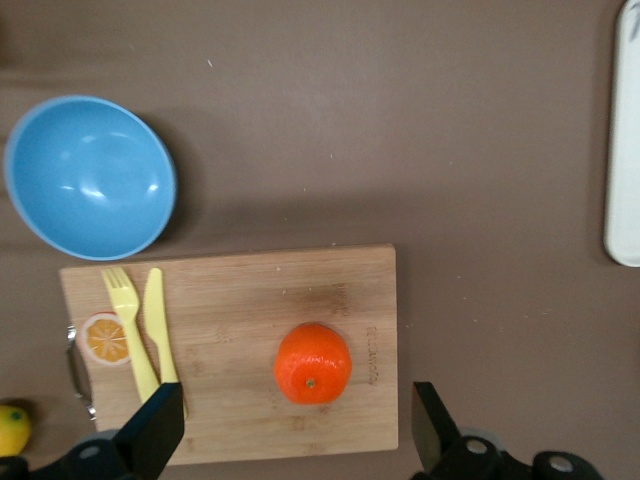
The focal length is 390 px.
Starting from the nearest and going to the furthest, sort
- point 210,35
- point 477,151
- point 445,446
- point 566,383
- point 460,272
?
point 445,446 → point 210,35 → point 477,151 → point 460,272 → point 566,383

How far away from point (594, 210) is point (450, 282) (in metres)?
0.161

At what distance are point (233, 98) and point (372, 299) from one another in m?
0.232

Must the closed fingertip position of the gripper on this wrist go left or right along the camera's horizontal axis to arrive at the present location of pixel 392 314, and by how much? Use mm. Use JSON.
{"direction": "right", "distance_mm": 81}

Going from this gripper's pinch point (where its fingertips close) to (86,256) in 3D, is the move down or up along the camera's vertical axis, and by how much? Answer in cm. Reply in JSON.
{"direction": "up", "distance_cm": 5.2}

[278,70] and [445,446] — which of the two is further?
[278,70]

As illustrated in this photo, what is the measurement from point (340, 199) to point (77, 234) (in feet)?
0.786

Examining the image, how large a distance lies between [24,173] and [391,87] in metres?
0.324

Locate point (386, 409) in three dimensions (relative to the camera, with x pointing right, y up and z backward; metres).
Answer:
(0.069, -0.179, -0.419)

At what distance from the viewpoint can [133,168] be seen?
1.146ft

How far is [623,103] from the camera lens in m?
0.361

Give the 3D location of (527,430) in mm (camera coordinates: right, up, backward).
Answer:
(237, -216, -446)

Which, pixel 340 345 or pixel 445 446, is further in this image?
pixel 340 345

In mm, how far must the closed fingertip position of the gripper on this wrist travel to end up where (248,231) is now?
238

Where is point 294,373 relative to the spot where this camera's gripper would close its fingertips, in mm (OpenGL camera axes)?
(-15, -53, -181)

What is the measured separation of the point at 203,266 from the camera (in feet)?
1.234

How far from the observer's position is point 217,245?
1.260ft

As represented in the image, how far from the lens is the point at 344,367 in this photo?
355 mm

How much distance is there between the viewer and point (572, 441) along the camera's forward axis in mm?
451

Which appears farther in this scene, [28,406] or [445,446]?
[28,406]

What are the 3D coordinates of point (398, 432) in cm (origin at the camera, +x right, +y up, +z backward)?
(8.6, -21.5, -44.1)

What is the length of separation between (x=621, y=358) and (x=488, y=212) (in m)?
0.234

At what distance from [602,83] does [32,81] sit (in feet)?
1.713

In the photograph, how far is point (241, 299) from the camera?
385mm

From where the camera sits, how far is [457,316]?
41.0 centimetres

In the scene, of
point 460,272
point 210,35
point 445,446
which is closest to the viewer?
point 445,446

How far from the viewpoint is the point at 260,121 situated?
358 millimetres
